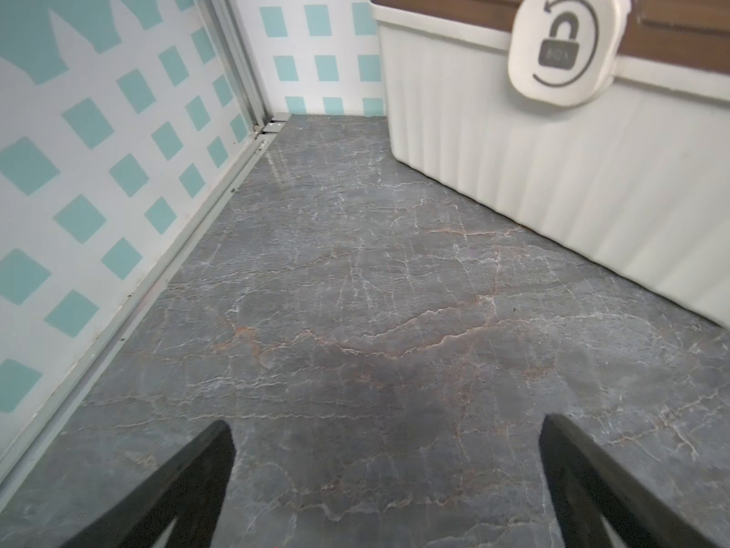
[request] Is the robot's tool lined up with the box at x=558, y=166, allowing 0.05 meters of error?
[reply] No.
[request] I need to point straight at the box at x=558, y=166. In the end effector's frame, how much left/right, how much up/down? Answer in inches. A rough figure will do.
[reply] 4 to the right / 2 up
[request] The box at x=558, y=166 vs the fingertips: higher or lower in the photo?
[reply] Higher.
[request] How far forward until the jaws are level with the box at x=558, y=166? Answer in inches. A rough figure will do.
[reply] 6
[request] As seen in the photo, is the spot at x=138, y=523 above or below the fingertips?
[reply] Below.
